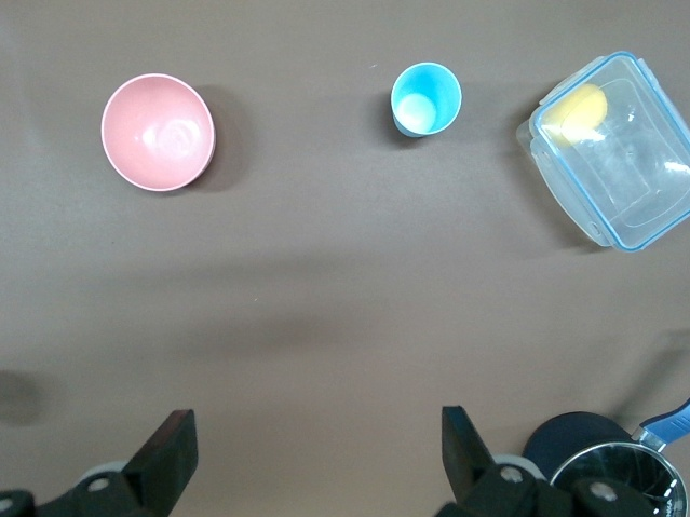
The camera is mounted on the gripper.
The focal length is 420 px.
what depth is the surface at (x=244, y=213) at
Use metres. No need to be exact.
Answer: 0.55 metres
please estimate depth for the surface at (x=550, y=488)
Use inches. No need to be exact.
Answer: 4 inches
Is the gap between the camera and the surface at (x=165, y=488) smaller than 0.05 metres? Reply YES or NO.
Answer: NO
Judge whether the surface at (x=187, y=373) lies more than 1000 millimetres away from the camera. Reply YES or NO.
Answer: NO
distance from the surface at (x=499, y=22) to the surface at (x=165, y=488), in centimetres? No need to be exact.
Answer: 59 centimetres
